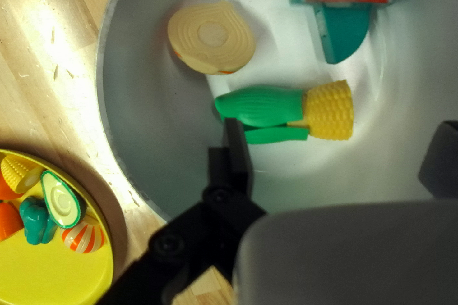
The z-distance from the camera to the striped ball at x=83, y=238 is thirty-six centimetres.
Side to side, the width of the striped ball at x=83, y=238 is about four centimetres.
